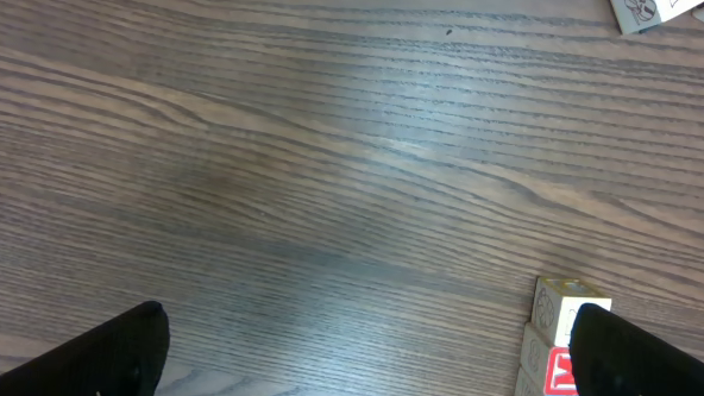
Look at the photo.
- In order to align with the block seen at (561, 294), should the arm translate left or right?
- Pretty sure it's right.
- What is the depth gap between the gripper fingertips and the block seen at (561, 294), along the approach direction only? Answer in cm.
- 9.8 centimeters in the pointing direction.
